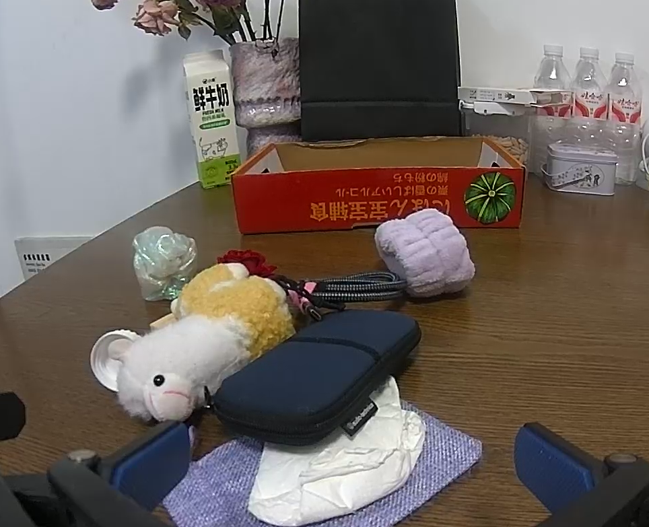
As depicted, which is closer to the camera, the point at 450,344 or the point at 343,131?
the point at 450,344

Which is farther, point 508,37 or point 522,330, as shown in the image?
point 508,37

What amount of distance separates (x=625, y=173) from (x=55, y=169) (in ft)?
4.14

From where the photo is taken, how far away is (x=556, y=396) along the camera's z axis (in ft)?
0.87

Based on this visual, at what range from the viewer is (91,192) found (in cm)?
113.0

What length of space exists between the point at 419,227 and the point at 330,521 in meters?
0.25

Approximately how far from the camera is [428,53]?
2.249 ft

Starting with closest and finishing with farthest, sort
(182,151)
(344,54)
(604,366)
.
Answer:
(604,366), (344,54), (182,151)

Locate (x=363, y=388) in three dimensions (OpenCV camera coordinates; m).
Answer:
(0.019, 0.062, 0.244)

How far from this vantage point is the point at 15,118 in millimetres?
1121

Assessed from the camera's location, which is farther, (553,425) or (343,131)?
(343,131)

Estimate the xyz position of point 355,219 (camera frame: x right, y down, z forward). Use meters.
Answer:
(0.033, -0.048, 0.552)

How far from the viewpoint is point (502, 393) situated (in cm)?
27.5

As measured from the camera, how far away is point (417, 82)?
70.9 centimetres

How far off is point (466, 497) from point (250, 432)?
4.17 inches

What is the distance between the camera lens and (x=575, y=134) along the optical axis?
71.3 cm

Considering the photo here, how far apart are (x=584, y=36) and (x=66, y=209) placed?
1.22 meters

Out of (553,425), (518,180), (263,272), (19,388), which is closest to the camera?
(553,425)

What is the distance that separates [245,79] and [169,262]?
0.47 meters

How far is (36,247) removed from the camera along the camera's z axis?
125.9 centimetres

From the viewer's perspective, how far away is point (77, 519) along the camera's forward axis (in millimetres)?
69

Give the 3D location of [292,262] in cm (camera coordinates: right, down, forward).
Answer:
(-3.1, -0.1, 48.8)

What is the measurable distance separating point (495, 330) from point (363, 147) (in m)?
0.46
